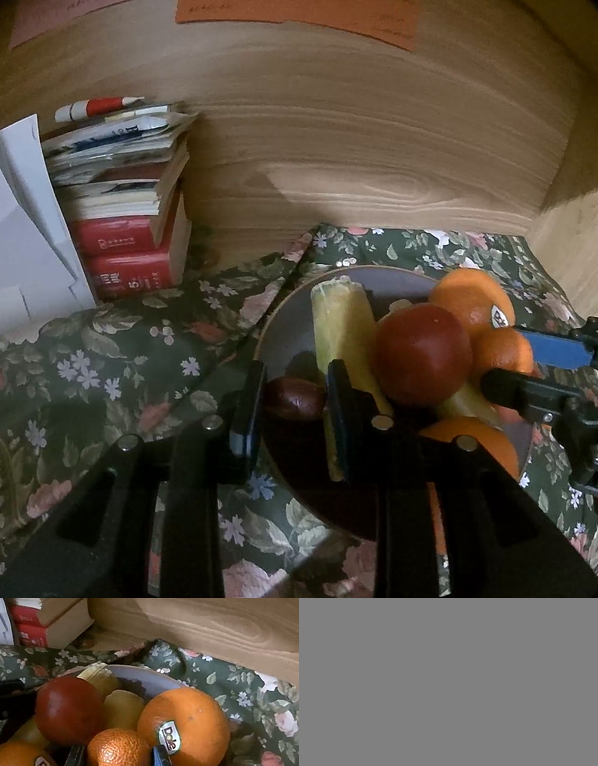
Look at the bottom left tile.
**Would the dark red apple at pixel column 69, row 709 go between two walls 90 millimeters apart? (yes/no)**
yes

**Need to know the nearer one: the small dimpled mandarin at pixel column 118, row 760 or the dark red apple at pixel column 69, row 709.**
the small dimpled mandarin

